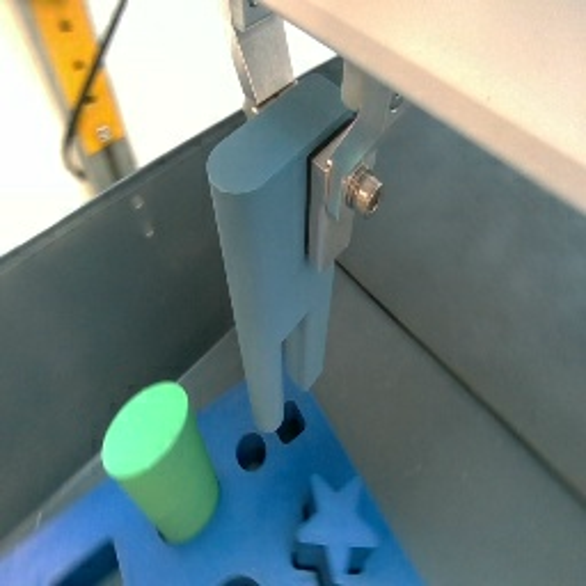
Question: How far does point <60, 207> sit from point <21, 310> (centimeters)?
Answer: 9.3 centimeters

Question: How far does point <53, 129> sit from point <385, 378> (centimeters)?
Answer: 33.3 centimeters

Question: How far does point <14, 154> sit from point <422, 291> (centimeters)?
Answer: 36.9 centimeters

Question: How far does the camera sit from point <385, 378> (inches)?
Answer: 13.8 inches

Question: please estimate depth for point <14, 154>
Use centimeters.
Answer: 27.3 centimeters

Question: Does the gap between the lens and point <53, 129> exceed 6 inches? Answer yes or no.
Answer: yes

